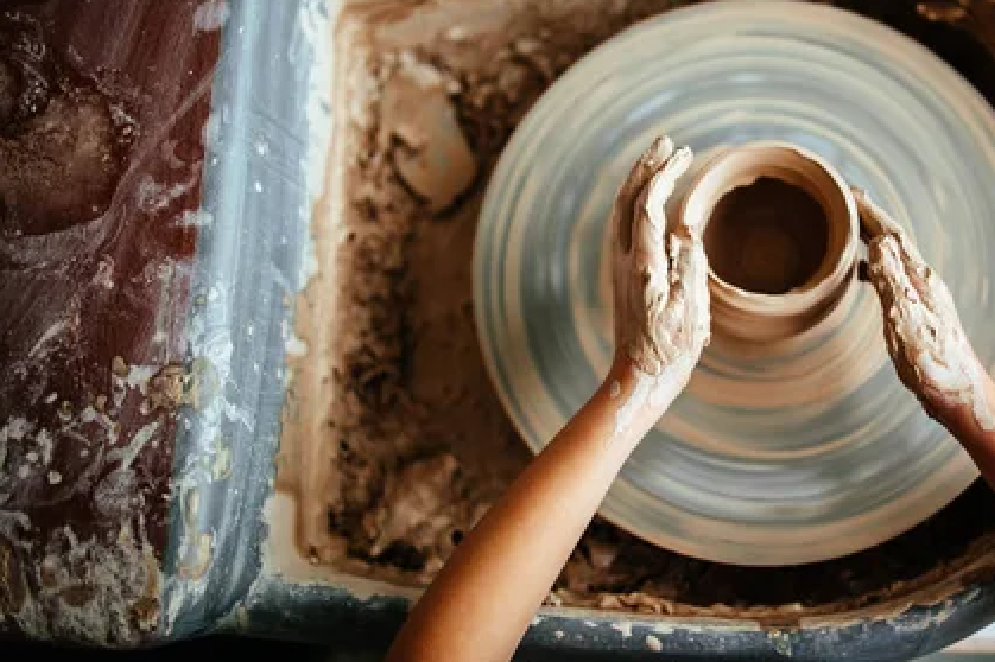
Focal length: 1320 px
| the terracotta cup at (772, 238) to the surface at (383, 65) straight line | 23 centimetres |
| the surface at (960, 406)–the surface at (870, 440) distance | 10 centimetres |
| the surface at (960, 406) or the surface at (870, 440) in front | the surface at (960, 406) |
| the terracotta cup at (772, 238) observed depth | 66 centimetres |
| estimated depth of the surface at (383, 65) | 71 centimetres |
